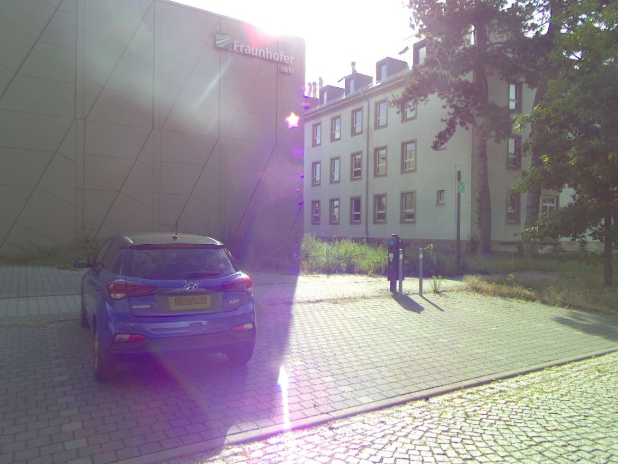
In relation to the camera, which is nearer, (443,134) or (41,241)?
(41,241)

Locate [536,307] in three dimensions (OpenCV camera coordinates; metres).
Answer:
(4.68, 1.50, 9.49)

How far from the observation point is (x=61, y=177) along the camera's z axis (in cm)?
1592

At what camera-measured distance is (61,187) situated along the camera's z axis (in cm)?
1592

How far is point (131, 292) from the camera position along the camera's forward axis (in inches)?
173

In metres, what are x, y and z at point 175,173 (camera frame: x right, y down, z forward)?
(-5.37, -2.26, 18.13)

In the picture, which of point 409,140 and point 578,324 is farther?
point 409,140

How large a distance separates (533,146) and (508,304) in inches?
232

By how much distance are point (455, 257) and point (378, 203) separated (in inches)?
777

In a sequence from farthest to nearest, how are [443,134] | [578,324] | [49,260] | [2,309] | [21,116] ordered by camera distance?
1. [443,134]
2. [21,116]
3. [49,260]
4. [578,324]
5. [2,309]

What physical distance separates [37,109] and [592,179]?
17281 millimetres

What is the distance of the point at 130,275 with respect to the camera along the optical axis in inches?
175

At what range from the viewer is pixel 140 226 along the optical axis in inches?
685

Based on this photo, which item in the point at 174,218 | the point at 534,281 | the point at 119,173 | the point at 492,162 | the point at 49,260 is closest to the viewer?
the point at 534,281

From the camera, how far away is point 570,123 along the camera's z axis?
40.1 feet

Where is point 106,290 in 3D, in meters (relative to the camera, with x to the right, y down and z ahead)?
(-1.98, 0.55, 4.39)

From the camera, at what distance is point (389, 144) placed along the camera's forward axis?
33533mm

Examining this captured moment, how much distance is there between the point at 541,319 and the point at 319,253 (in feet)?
27.7

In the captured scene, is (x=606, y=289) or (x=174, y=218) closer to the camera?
(x=606, y=289)

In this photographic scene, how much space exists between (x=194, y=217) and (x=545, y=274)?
507 inches

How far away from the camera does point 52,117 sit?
15771mm

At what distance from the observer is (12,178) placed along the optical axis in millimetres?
15151

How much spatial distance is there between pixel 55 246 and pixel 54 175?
242cm
